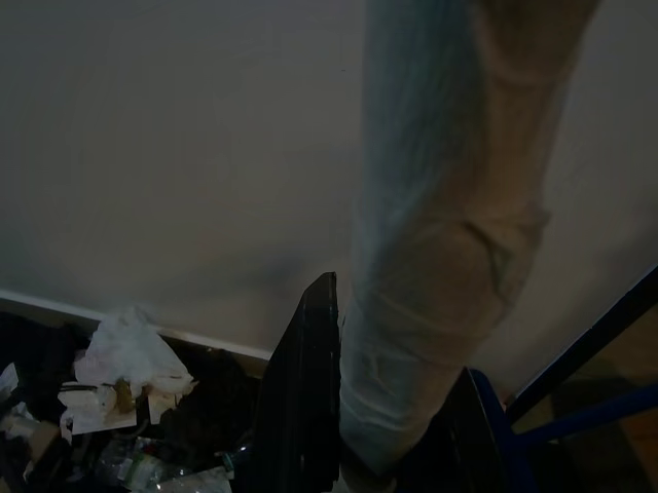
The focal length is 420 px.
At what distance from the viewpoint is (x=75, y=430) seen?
2.000 feet

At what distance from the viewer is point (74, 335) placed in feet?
2.372

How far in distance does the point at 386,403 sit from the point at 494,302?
0.023 m

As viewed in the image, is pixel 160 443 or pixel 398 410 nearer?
pixel 398 410

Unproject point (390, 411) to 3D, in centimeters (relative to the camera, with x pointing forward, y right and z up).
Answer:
(6.2, 0.9, -2.5)

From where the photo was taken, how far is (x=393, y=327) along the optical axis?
0.062 meters

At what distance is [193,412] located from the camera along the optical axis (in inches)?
25.08

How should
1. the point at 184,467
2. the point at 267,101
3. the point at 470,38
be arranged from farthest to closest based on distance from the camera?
the point at 184,467 → the point at 267,101 → the point at 470,38

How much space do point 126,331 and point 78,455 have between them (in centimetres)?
18.8

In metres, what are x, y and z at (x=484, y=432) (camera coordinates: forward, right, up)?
(0.065, 0.024, -0.030)

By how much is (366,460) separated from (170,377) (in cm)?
60.1

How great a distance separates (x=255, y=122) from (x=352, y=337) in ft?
1.150

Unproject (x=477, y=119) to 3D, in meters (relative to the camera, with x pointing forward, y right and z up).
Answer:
(0.070, 0.024, 0.021)

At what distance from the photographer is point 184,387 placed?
0.604m

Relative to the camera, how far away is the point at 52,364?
67.2cm

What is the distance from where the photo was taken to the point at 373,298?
6.2 cm

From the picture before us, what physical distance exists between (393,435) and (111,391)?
0.690 meters

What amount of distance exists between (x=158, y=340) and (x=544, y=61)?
65.2 centimetres

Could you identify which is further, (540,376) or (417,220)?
(540,376)

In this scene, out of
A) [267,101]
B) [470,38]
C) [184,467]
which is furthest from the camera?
[184,467]

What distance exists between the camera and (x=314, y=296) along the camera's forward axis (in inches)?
3.59

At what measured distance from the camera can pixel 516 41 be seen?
67 millimetres
